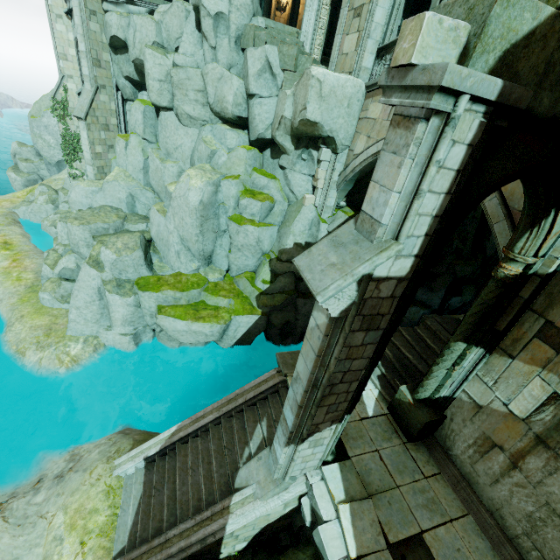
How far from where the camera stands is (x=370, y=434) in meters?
7.20

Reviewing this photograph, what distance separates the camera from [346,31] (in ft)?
37.4

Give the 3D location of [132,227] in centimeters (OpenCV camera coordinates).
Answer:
(-866, -311, 1644)

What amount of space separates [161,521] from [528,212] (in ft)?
34.3

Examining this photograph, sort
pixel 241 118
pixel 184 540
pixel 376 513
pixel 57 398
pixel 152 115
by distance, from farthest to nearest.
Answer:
pixel 152 115 > pixel 241 118 > pixel 57 398 > pixel 184 540 > pixel 376 513

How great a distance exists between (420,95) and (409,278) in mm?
2040

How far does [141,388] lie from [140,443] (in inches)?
158

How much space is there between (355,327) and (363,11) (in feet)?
41.2

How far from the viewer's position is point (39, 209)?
75.9 ft

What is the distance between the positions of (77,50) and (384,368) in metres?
26.3

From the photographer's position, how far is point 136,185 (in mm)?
17438

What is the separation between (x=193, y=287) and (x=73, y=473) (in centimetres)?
823

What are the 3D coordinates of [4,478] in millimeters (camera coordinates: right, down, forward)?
(-9175, 6608, 9336)

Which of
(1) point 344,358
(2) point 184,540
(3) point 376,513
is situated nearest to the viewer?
(1) point 344,358

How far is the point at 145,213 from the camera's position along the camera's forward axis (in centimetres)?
1784

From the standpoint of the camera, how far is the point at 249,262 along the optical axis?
1549 cm

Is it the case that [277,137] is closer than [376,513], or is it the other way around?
[376,513]

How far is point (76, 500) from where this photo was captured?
8055 mm

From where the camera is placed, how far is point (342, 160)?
12.5 m

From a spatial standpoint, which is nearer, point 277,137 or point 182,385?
point 277,137

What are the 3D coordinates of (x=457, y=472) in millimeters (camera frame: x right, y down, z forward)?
(4128, 4495, 6523)

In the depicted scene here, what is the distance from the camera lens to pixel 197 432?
839 centimetres
